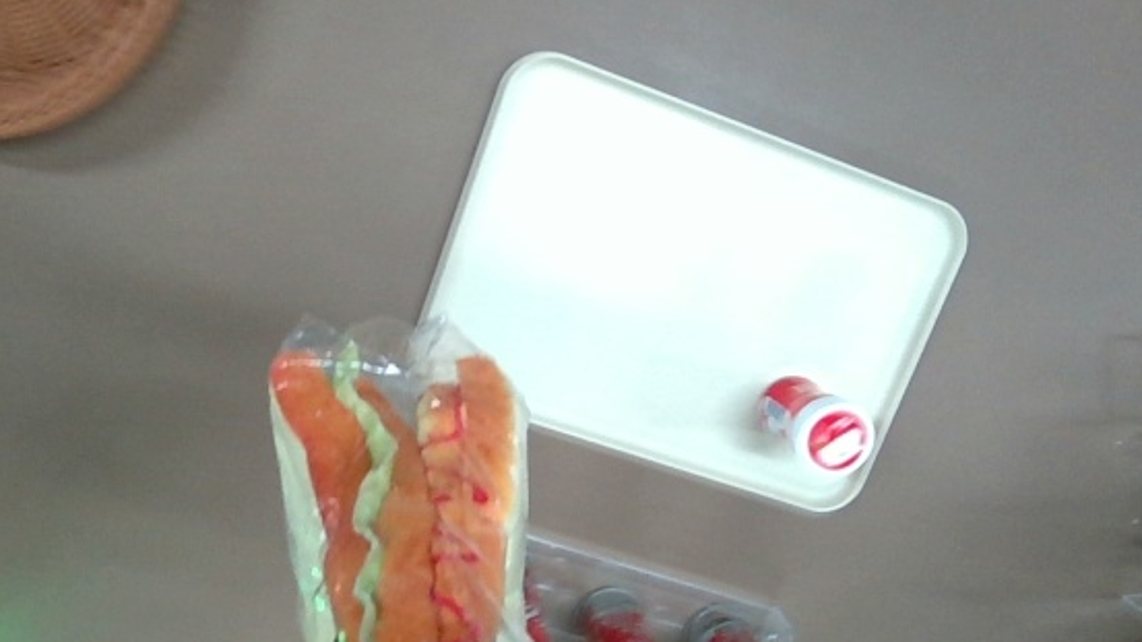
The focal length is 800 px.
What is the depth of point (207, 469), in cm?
60.6
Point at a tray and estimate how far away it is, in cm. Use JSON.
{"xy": [655, 259], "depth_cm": 60.0}
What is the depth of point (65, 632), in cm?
62.0
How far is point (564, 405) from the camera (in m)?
0.615
